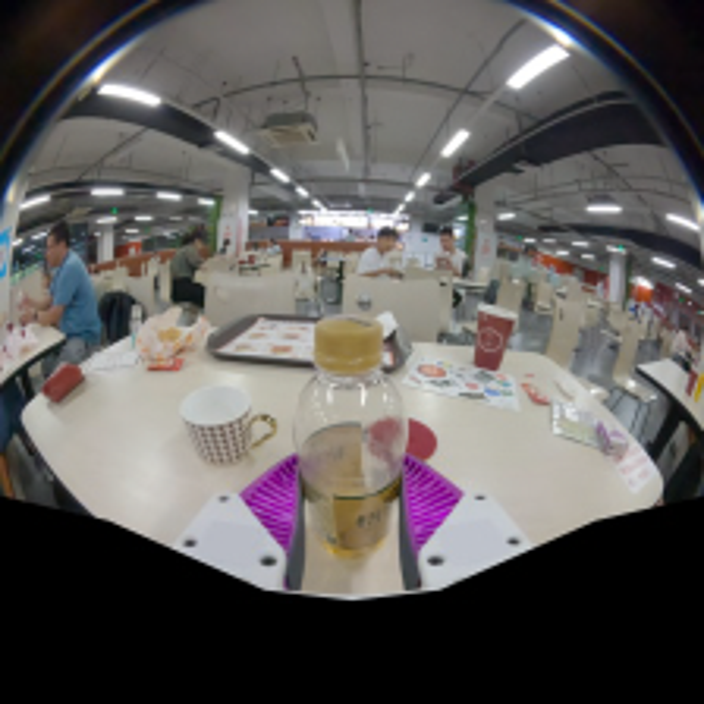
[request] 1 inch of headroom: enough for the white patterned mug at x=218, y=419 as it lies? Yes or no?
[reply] No
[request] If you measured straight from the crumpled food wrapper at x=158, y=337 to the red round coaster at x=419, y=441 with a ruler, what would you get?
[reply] About 21.4 inches
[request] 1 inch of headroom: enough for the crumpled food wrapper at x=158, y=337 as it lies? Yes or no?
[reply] No
